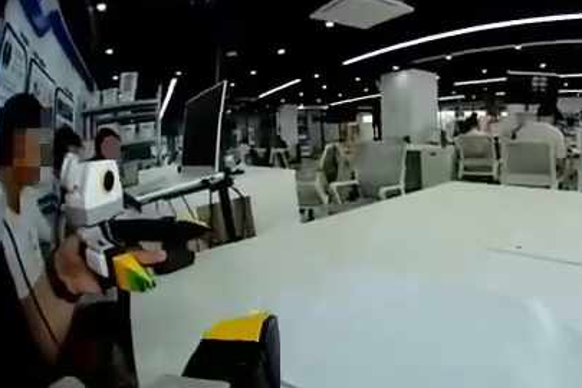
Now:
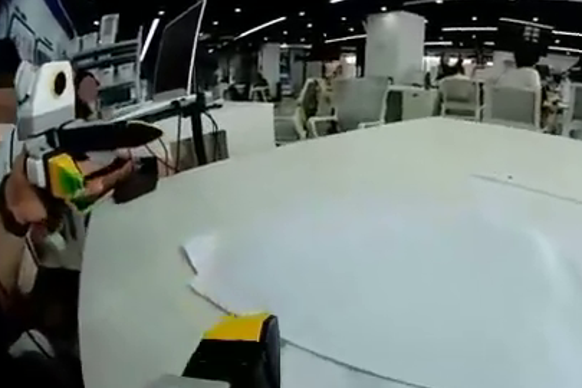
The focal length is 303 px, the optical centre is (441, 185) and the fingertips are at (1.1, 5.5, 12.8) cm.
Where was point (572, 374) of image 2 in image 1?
out of view
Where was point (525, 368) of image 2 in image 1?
out of view
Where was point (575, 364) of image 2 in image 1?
out of view
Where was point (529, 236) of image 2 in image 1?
[531, 304]
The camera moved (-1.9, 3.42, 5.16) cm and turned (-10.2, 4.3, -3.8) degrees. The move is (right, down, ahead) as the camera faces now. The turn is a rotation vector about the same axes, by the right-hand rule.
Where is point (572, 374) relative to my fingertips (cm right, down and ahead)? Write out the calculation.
Same point in image 1: out of view, so can't triangulate
Estimated depth ~ 14.6 cm
Right of the camera ~ 8.0 cm
Down from the camera ~ 11.6 cm
From the fingertips = (right, down, depth) - fingertips = (8.0, 11.6, 14.6) - (1.1, 5.5, 12.8) = (6.9, 6.1, 1.8) cm
Between the fingers? no
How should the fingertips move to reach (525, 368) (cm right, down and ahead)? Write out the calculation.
Same point in image 1: out of view, so can't triangulate
Estimated depth ~ 15.4 cm
Right of the camera ~ 5.1 cm
Down from the camera ~ 11.1 cm
From the fingertips = (right, down, depth) - fingertips = (5.1, 11.1, 15.4) - (1.1, 5.5, 12.8) = (4.0, 5.6, 2.6) cm
Between the fingers? no
